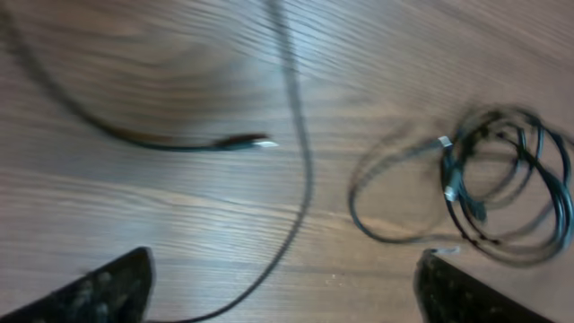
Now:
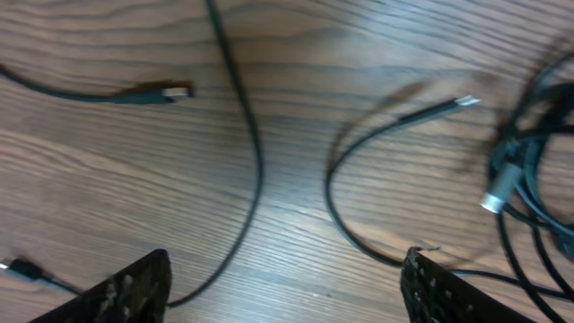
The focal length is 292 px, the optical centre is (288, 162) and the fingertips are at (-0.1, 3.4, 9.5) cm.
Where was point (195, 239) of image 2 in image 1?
[250, 249]
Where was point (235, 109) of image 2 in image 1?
[296, 149]
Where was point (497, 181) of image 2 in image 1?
[451, 180]
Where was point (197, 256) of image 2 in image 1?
[249, 263]
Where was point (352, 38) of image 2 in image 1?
[369, 100]
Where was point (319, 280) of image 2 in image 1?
[337, 264]
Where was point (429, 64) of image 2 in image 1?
[410, 114]
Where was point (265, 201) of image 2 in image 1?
[309, 211]
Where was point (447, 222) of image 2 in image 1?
[417, 209]
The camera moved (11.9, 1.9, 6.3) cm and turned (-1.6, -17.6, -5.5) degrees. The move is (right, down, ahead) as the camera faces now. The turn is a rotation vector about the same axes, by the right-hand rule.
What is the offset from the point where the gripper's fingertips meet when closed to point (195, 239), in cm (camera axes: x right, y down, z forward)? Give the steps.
Match in image 1: (250, 249)
Lens distortion: small
Corrected for the turn = (250, 249) rotated by (1.6, 17.6, 5.5) degrees = (332, 241)
Parallax in x = 332 - 195 = 137 px
Pixels from centre = 332 - 288 = 44 px
Depth = (focal length * move right - pixels from centre * move ahead) / parallax = (292 * 11.9 - 44 * 6.3) / 137 = (3474.8 - 277.2) / 137 = 3197.6 / 137 = 23.3 cm
Right of the camera = (x - centre x) * depth / focal length = (195 - 288) * 23.3 / 292 = -7.4 cm
Down from the camera = (y - centre y) * depth / focal length = (239 - 162) * 23.3 / 292 = 6.1 cm
From the fingertips = (right, down, depth) - fingertips = (-7.4, 6.1, 23.3) - (-0.1, 3.4, 9.5) = (-7.3, 2.7, 13.8) cm
Is that point where the fingertips would close? no
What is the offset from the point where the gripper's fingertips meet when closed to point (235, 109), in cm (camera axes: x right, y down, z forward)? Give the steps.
Match in image 1: (296, 149)
Lens distortion: small
Corrected for the turn = (296, 149) rotated by (1.6, 17.6, 5.5) degrees = (391, 145)
Parallax in x = 391 - 235 = 156 px
Pixels from centre = 391 - 288 = 103 px
Depth = (focal length * move right - pixels from centre * move ahead) / parallax = (292 * 11.9 - 103 * 6.3) / 156 = (3474.8 - 648.9) / 156 = 2825.9 / 156 = 18.1 cm
Right of the camera = (x - centre x) * depth / focal length = (235 - 288) * 18.1 / 292 = -3.3 cm
Down from the camera = (y - centre y) * depth / focal length = (109 - 162) * 18.1 / 292 = -3.3 cm
From the fingertips = (right, down, depth) - fingertips = (-3.3, -3.3, 18.1) - (-0.1, 3.4, 9.5) = (-3.2, -6.7, 8.6) cm
Is that point where the fingertips would close? no
